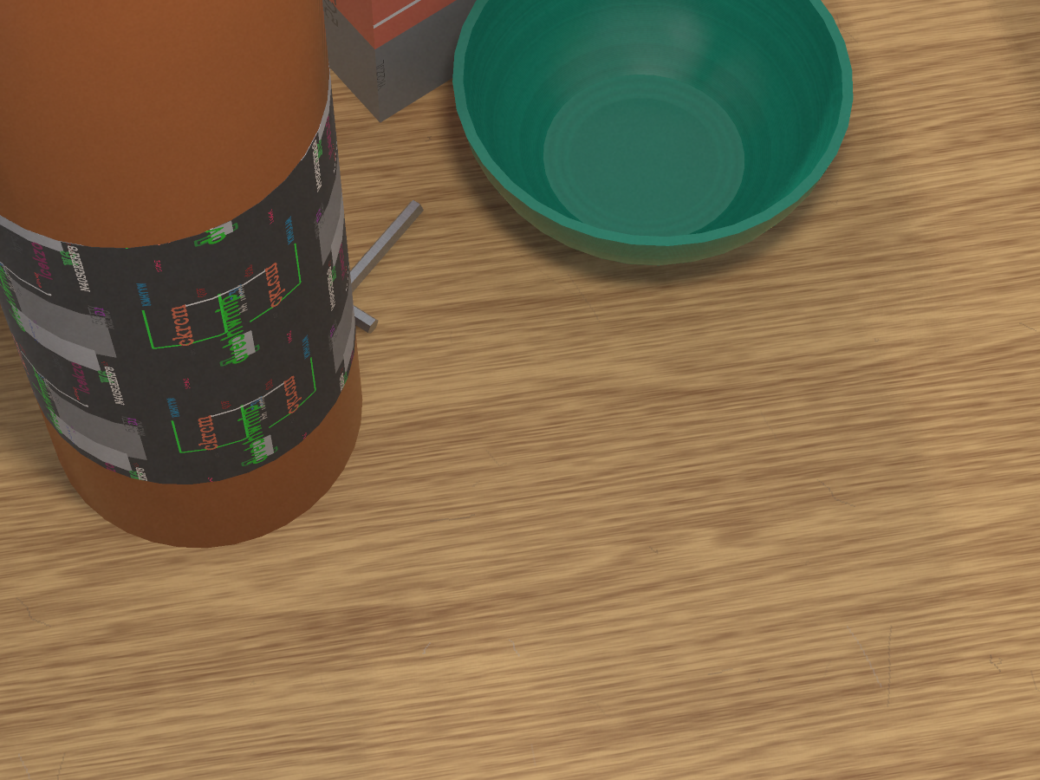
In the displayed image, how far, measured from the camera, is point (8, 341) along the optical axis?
2.102ft

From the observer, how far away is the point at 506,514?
2.024 feet

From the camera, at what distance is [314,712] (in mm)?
588

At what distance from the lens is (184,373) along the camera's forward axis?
1.721 ft

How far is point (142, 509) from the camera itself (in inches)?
23.32

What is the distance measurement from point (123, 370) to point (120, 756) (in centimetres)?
11.7

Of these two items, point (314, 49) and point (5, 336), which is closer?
point (314, 49)

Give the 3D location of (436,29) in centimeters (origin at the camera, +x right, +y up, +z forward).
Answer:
(-2.5, 10.7, 66.0)

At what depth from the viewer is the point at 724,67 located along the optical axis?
2.221 feet

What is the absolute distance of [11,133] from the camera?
17.39 inches

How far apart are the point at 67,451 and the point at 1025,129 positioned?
0.306m

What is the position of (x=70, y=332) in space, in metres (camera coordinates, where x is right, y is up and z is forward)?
(-0.104, 0.013, 0.512)

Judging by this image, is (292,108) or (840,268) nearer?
(292,108)

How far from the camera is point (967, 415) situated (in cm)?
63.4

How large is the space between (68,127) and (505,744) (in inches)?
8.85

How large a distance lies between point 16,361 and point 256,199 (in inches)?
7.26

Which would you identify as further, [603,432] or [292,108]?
[603,432]
